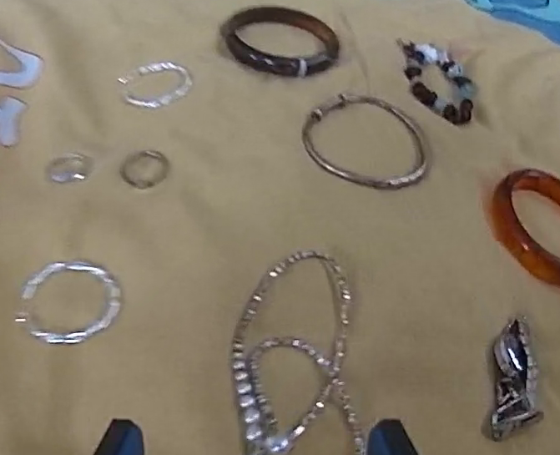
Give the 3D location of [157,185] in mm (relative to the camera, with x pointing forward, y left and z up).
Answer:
(229, 55, 20)

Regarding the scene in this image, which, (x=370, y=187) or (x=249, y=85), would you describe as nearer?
(x=370, y=187)

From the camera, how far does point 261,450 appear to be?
156 mm

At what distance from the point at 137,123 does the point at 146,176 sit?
0.041 metres

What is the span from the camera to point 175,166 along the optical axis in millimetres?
239

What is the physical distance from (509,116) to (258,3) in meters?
0.190

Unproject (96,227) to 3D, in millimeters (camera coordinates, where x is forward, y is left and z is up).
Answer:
(208, 77, 1)

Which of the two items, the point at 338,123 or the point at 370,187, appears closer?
the point at 370,187

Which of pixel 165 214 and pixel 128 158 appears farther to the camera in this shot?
pixel 128 158

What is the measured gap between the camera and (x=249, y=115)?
271 mm

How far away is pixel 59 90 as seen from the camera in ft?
0.867

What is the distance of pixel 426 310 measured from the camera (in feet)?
0.676

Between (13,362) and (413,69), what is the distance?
0.950 feet

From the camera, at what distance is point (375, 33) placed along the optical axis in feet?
1.138

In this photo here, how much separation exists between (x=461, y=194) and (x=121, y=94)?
19.0 cm

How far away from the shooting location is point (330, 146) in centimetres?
26.5

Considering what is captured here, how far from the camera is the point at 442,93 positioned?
31.7 cm
